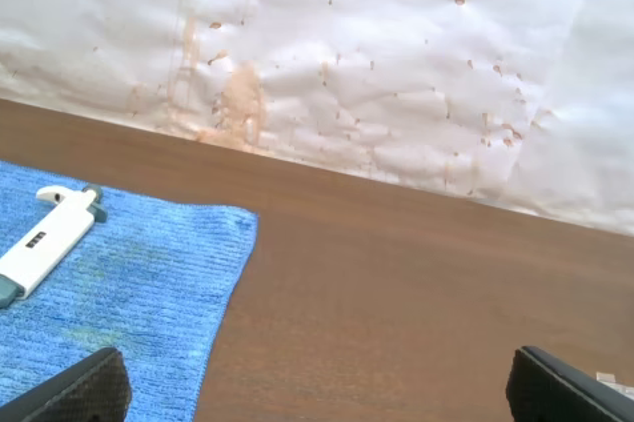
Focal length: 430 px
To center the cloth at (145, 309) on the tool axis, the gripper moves 14 cm to the left and 14 cm down.
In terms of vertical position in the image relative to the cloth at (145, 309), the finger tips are further down.
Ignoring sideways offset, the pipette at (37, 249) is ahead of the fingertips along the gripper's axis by 20 cm.
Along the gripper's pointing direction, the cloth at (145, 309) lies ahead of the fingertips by 18 cm.
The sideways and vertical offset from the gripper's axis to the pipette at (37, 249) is 22 cm to the left and 10 cm down.
